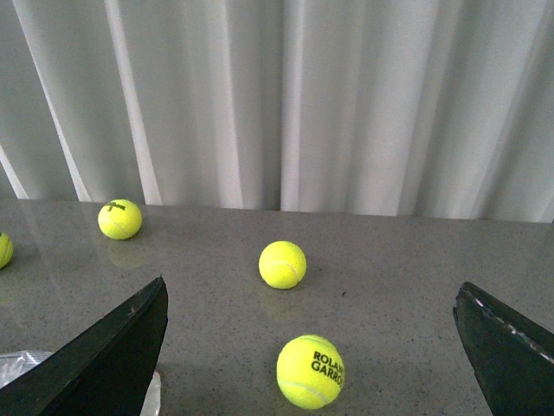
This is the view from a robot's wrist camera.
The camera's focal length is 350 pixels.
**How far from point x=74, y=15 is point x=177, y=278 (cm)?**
45.3 centimeters

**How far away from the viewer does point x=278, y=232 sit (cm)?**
63.4 centimeters

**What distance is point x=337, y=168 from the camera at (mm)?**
673 millimeters

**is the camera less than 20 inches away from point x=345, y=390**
yes

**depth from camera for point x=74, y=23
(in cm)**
55.6 centimeters

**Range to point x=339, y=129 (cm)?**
62.9 centimeters

